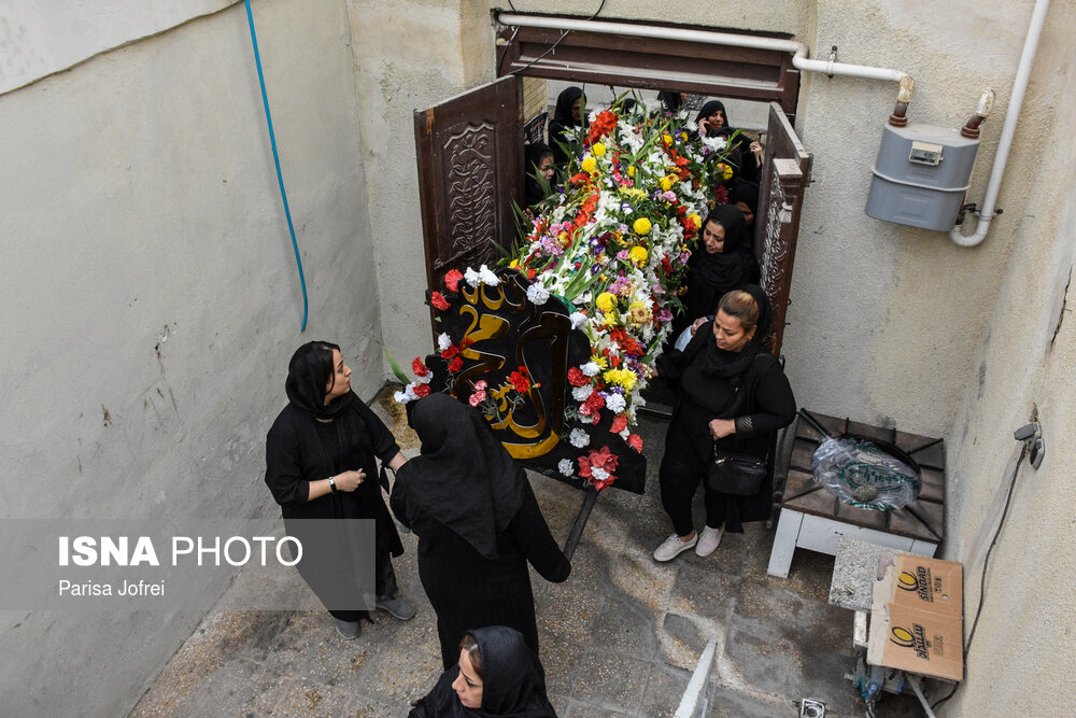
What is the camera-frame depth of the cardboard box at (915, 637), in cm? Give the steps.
Edges: (870, 632), (963, 650)
Actual span parallel to the image plane ~ 36.6 cm
Span in the image = sqrt((963 - 870)**2 + (650 - 632)**2) = 95 px
Focal length ~ 820 px
Depth = focal length * actual span / span in the image = 820 * 36.6 / 95 = 315.9 cm
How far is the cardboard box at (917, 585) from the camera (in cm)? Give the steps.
Edges: (875, 581), (962, 595)
Actual span parallel to the image plane ~ 36.4 cm
Span in the image = sqrt((962 - 875)**2 + (595 - 581)**2) = 88 px
Depth = focal length * actual span / span in the image = 820 * 36.4 / 88 = 339.2 cm
